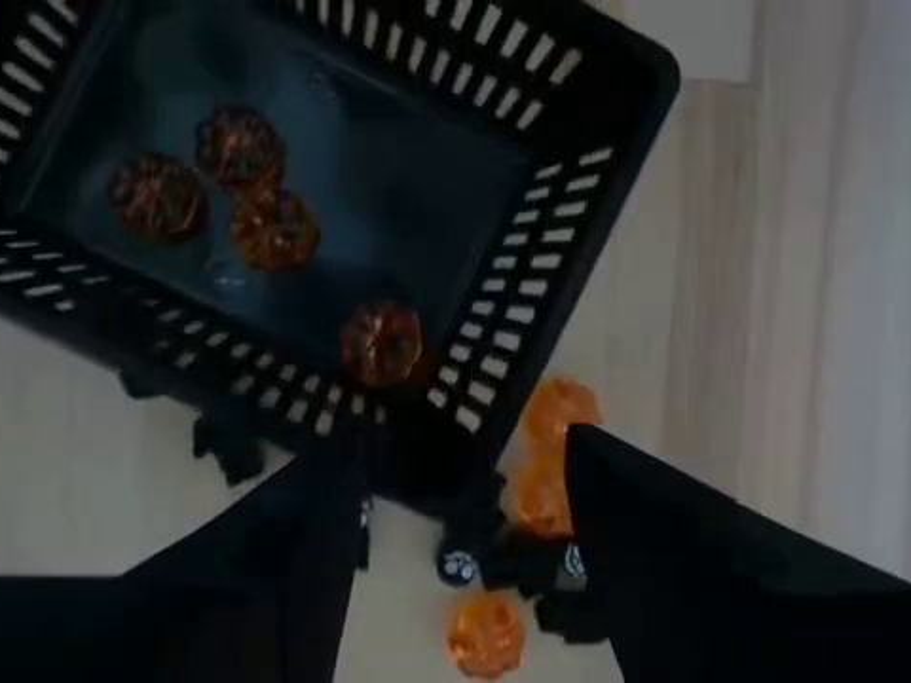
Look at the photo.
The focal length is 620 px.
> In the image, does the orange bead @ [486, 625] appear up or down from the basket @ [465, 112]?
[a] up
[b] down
b
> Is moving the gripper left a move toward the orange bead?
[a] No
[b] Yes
a
